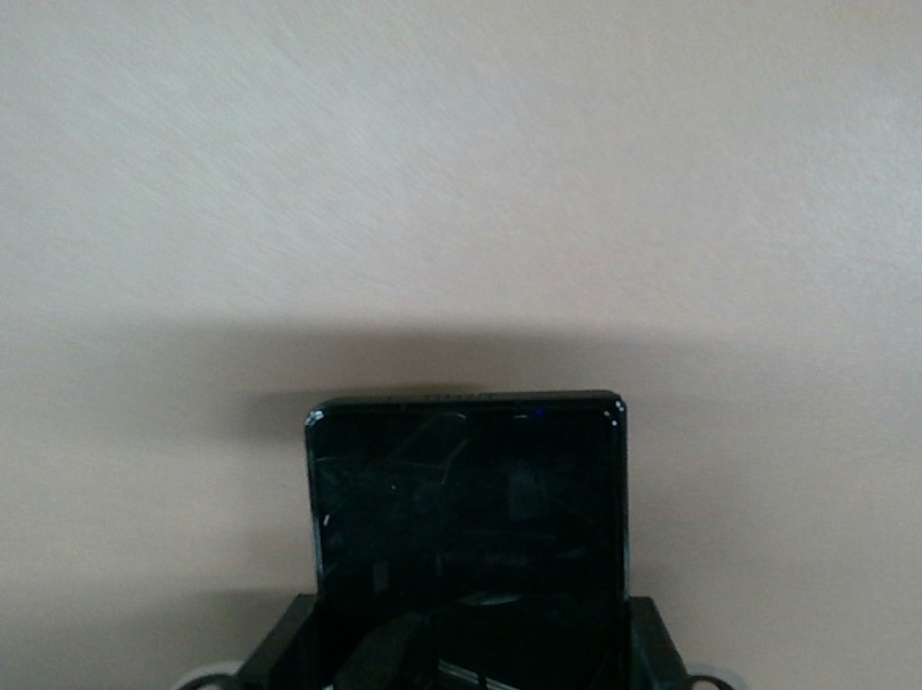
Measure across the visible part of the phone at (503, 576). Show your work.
Actual size ≈ 6.7 cm
Edges: (318, 580), (627, 575)
Apparent size = √((627 - 318)² + (580 - 575)²) = 309 px
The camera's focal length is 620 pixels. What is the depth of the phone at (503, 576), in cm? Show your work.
Distance = focal length · actual size / apparent size = 620 · 6.7 / 309 = 13.4 cm
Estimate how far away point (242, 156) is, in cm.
14.1
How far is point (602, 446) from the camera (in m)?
0.127
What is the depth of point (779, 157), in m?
0.167
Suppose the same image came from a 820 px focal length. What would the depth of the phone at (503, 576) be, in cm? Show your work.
Distance = focal length · actual size / apparent size = 820 · 6.7 / 309 = 17.8 cm
